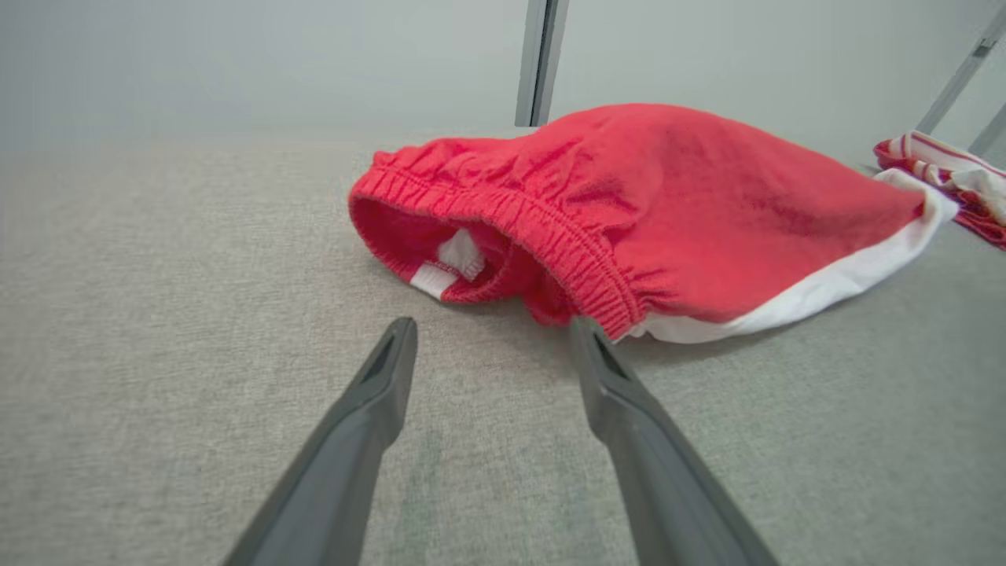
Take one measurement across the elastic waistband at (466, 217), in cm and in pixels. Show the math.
Real size ≈ 11.4 cm
Endpoints: (367, 172), (631, 293)
Size in the image = √((631 − 367)² + (293 − 172)²) = 290 px
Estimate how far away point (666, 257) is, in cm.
14.0
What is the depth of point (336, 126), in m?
0.589
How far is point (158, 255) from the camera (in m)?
0.194
